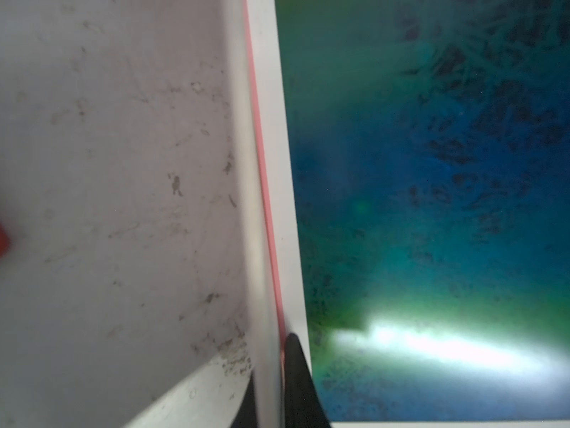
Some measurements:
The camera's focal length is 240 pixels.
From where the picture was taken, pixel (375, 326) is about 10 cm away.
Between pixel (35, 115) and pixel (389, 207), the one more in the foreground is pixel (35, 115).
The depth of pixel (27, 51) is 6 cm.
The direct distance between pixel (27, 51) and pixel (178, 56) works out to 4 cm.
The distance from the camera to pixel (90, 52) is 7 cm.
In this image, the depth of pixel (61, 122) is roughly 7 cm.
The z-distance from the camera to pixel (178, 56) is 8 cm.
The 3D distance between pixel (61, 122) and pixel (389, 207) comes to 11 cm.
